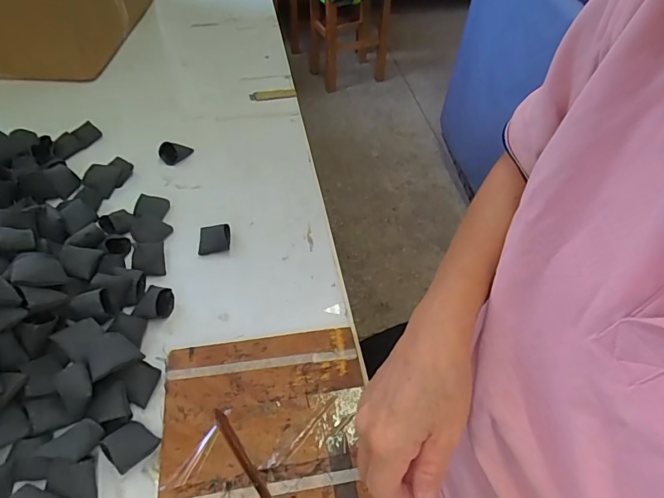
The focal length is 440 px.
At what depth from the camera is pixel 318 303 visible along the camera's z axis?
1.565 feet

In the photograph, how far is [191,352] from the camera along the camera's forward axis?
0.421 metres

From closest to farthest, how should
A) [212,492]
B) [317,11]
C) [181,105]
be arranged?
1. [212,492]
2. [181,105]
3. [317,11]

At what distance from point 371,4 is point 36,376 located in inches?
83.58

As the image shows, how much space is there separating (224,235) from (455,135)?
1.393 m

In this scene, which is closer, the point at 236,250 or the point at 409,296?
the point at 236,250

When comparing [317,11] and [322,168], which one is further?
[317,11]

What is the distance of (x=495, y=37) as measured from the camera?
140.8 cm

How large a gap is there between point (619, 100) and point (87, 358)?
436 millimetres

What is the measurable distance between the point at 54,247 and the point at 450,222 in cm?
136.1

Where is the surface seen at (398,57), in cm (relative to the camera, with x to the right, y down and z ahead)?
(33.5, -96.1, 221.5)

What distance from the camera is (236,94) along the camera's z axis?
74.2 cm

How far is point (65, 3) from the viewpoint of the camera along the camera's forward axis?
0.760 metres

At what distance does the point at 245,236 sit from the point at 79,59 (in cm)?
72.3

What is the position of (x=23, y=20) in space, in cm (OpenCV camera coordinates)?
(-55.9, -41.3, 79.8)

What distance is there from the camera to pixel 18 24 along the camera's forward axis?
0.809 metres

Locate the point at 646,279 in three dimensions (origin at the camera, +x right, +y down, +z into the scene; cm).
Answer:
(14.9, 1.5, 20.8)

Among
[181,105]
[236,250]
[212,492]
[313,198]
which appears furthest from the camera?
[181,105]

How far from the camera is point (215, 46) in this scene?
2.659 ft

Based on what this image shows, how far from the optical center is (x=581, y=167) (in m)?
0.244

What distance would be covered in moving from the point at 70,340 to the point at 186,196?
0.764 feet

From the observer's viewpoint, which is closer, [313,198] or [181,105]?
[313,198]

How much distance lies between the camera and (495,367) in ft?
0.981
